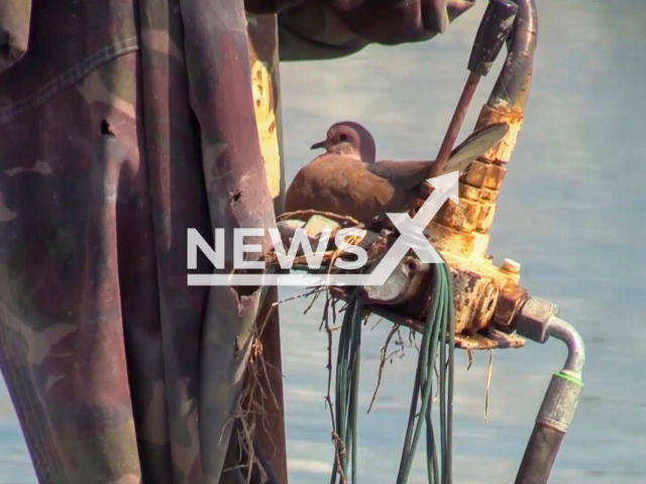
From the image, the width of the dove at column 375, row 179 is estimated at 0.09 metres.
